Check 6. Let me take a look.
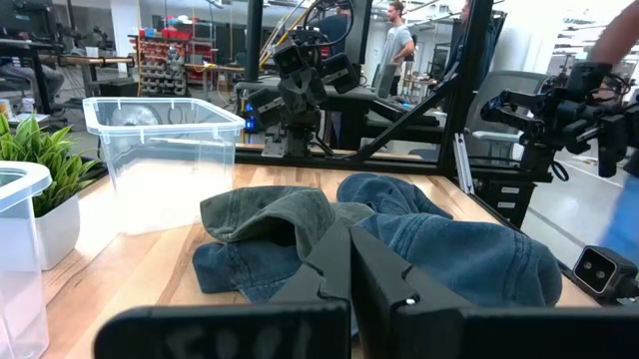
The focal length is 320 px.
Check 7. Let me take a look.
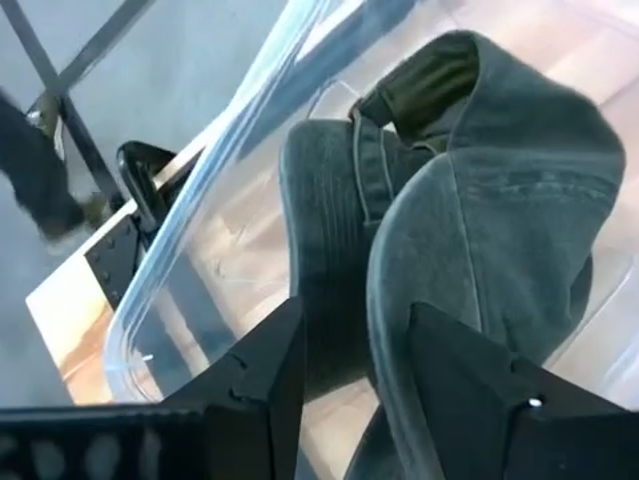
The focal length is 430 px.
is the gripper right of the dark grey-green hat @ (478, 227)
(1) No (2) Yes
1
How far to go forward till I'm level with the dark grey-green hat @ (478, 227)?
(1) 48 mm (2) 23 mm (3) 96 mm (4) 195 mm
1
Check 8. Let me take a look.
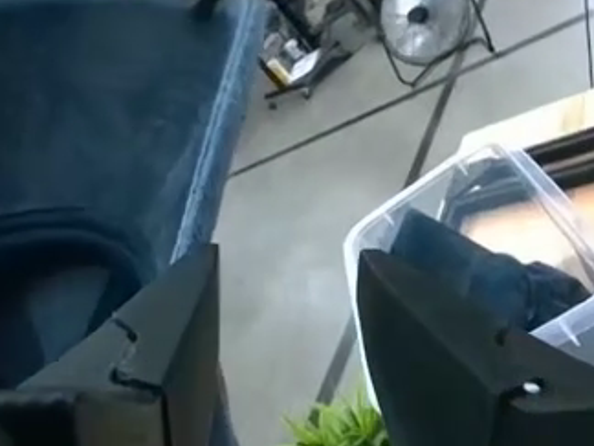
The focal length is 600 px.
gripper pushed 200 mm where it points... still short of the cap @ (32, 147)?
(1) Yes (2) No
2
